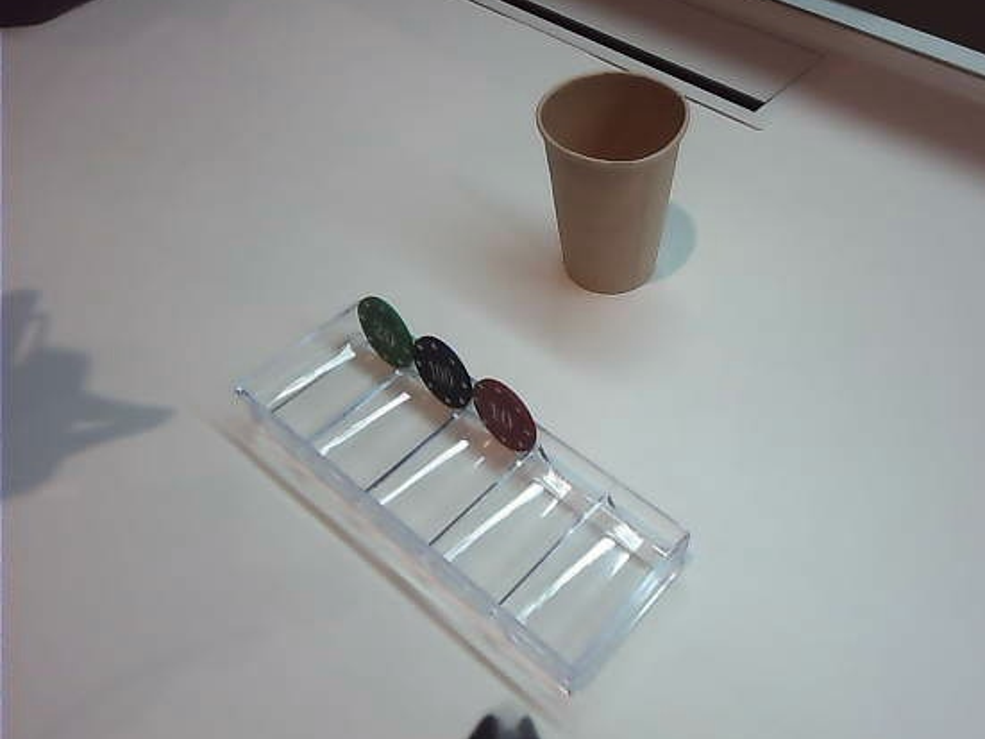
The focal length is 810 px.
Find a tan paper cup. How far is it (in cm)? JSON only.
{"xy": [612, 179], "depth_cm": 37.4}
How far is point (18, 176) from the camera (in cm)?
51.3
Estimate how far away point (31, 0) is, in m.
0.629
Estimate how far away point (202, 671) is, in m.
0.319
